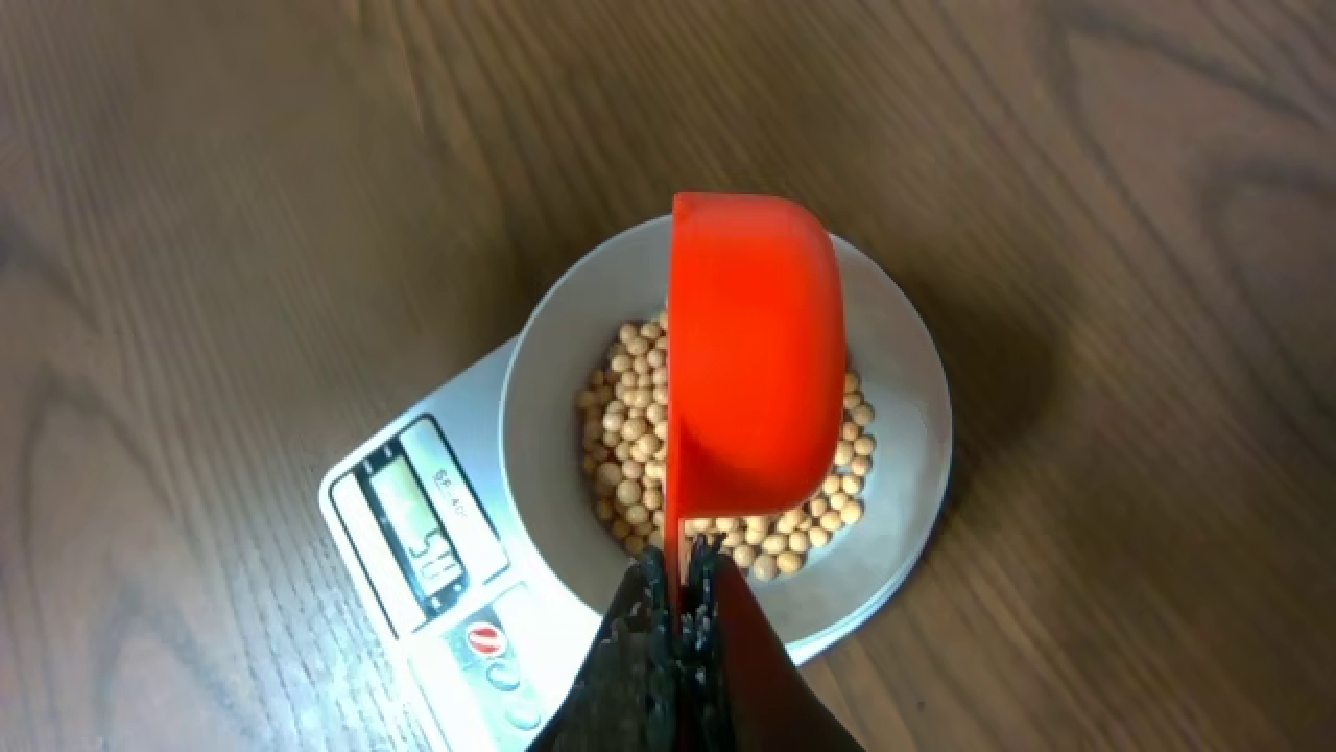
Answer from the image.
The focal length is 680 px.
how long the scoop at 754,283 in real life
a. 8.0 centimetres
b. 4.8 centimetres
b. 4.8 centimetres
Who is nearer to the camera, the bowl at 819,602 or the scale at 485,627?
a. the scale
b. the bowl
b. the bowl
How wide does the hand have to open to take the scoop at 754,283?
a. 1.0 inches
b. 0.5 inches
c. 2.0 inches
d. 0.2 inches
a. 1.0 inches
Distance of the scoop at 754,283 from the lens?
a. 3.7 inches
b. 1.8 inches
a. 3.7 inches
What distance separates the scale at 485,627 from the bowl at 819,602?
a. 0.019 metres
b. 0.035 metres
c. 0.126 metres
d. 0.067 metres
c. 0.126 metres
